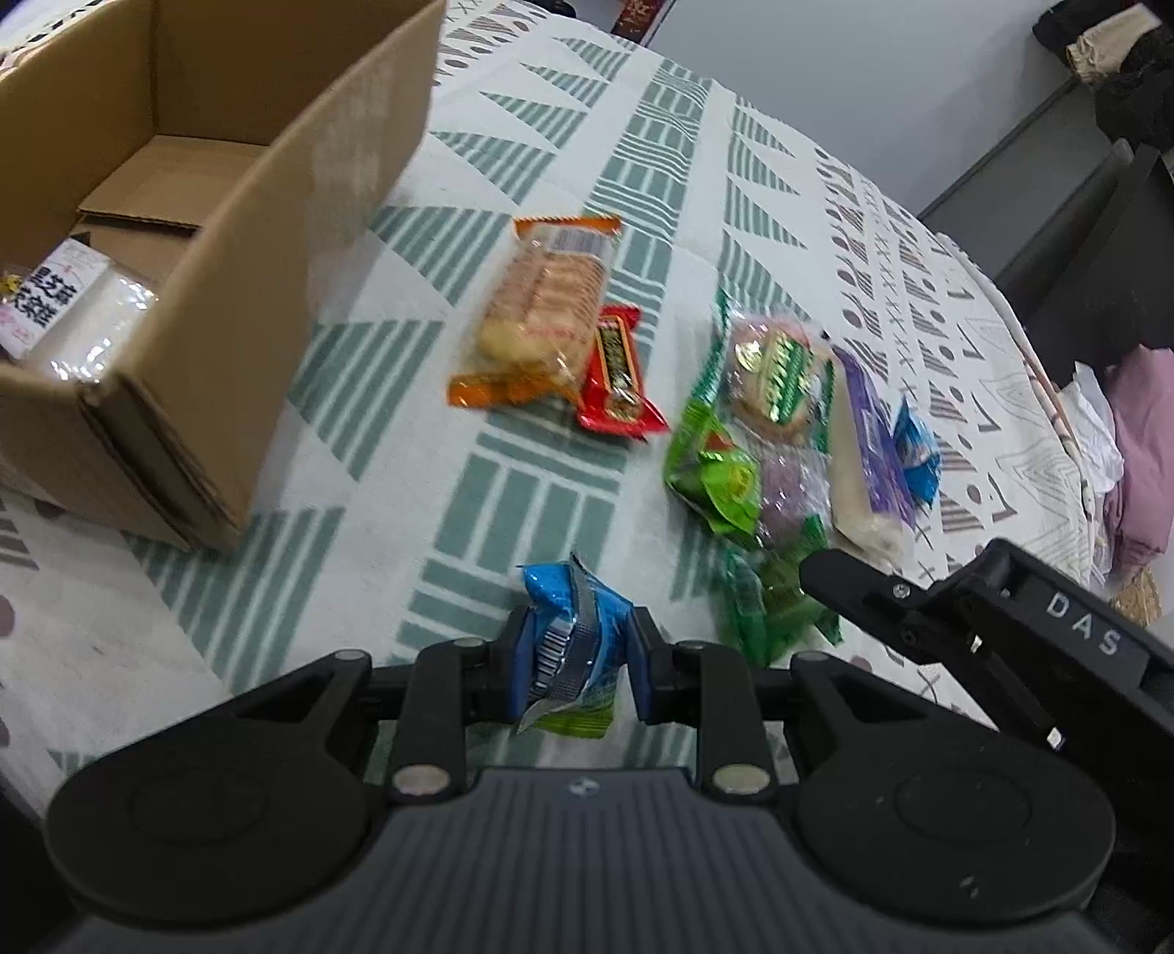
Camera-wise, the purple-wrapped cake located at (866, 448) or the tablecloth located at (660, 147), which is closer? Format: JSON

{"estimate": "purple-wrapped cake"}

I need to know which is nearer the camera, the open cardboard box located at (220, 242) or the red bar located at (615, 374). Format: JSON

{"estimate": "open cardboard box"}

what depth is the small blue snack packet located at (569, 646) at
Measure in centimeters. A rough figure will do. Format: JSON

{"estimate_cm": 13}

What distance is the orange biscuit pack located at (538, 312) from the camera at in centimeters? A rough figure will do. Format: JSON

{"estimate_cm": 18}

